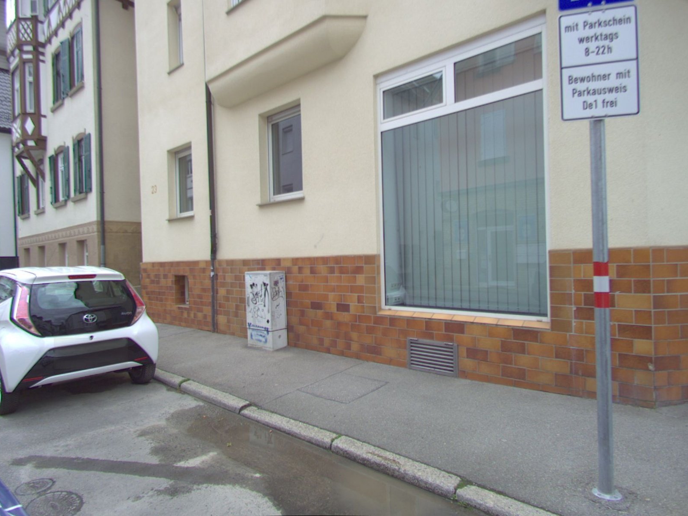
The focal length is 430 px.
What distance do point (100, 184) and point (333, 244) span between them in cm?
906

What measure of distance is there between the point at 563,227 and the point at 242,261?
4.84 meters

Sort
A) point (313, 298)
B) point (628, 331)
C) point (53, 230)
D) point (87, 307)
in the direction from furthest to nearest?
point (53, 230) > point (313, 298) > point (87, 307) > point (628, 331)

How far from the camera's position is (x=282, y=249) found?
6594 millimetres

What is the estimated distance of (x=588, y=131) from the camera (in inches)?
154

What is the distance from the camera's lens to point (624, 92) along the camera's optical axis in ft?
8.40

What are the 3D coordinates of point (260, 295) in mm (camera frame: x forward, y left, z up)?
(6337, 1246, -548)

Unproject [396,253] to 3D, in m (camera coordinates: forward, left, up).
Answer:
(5.70, -0.68, 0.06)

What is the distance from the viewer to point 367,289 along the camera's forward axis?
5481 millimetres

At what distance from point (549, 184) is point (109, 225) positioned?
11.6 m

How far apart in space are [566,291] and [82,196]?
42.2ft

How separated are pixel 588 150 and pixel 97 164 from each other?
1214 centimetres

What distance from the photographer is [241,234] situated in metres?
7.24

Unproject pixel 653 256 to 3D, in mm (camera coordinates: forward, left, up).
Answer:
(3604, -2479, 8)

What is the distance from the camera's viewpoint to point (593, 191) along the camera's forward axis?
12.9 feet

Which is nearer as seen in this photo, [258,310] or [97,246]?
[258,310]

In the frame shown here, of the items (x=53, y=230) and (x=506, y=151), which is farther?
(x=53, y=230)

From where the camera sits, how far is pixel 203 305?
7973mm

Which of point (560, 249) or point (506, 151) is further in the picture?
point (506, 151)

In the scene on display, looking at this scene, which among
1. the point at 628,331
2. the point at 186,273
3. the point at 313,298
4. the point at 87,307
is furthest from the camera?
the point at 186,273

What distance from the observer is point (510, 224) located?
187 inches

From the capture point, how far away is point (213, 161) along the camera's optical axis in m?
7.71

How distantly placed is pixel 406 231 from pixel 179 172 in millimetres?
5670
